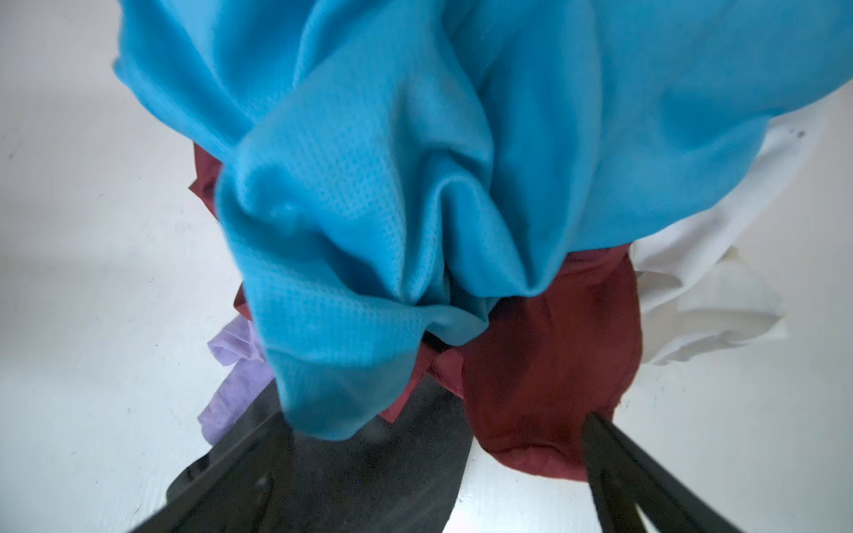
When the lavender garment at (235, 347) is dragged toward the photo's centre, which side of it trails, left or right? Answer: Left
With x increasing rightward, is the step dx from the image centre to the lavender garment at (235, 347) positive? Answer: No
